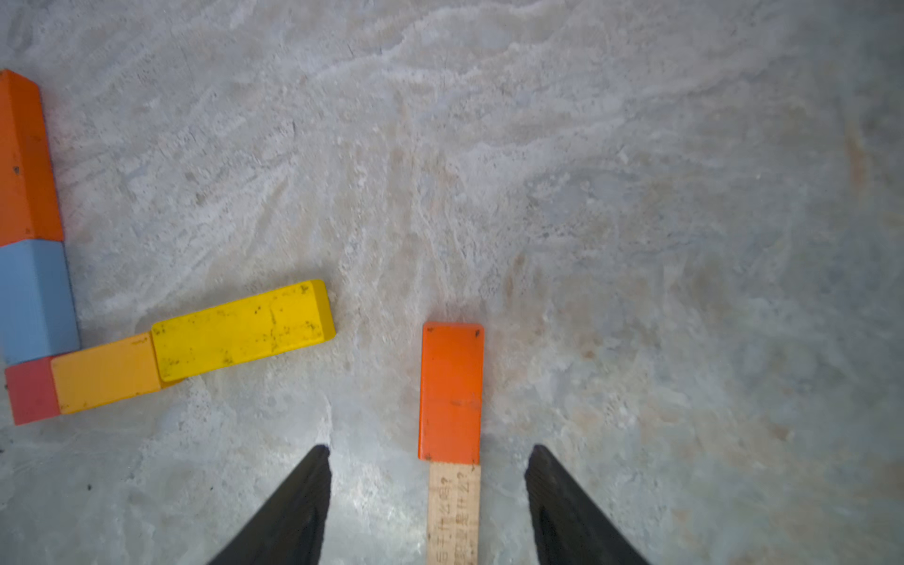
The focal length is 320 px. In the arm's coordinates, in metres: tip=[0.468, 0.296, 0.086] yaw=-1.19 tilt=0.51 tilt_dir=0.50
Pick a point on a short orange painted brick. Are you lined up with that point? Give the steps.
Short orange painted brick: at (450, 391)
Going straight down, the gripper lands at: (441, 402)
Offset right in the picture ≈ 0.004 m
Offset up in the picture ≈ 0.005 m
Picture right, in the arm's axes = (cos(yaw), sin(yaw)) = (cos(-1.19), sin(-1.19)) = (0.372, -0.928)
Picture up, in the arm's axes = (-sin(yaw), cos(yaw)) = (0.928, 0.372)
Move = offset right × picture right + offset up × picture up = 0.004 × (0.372, -0.928) + 0.005 × (0.928, 0.372) = (0.006, -0.002) m
Goal = tip + move = (0.468, 0.296) + (0.006, -0.002) = (0.474, 0.294) m
Distance to move = √(0.006² + (-0.002)²) = 0.006 m
Lined up (within 0.02 m)? 0.006 < 0.02, so yes
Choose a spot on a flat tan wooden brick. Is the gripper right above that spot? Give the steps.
Flat tan wooden brick: at (453, 514)
Going straight down, the gripper lands at: (441, 402)
Offset right in the picture ≈ 0.006 m
Offset up in the picture ≈ -0.049 m
Picture right, in the arm's axes = (cos(yaw), sin(yaw)) = (cos(-1.19), sin(-1.19)) = (0.372, -0.928)
Picture up, in the arm's axes = (-sin(yaw), cos(yaw)) = (0.928, 0.372)
Move = offset right × picture right + offset up × picture up = 0.006 × (0.372, -0.928) + (-0.049) × (0.928, 0.372) = (-0.043, -0.024) m
Goal = tip + move = (0.468, 0.296) + (-0.043, -0.024) = (0.425, 0.272) m
Distance to move = √((-0.043)² + (-0.024)²) = 0.049 m
Lined up (within 0.02 m)? 0.049 ≥ 0.02, so no
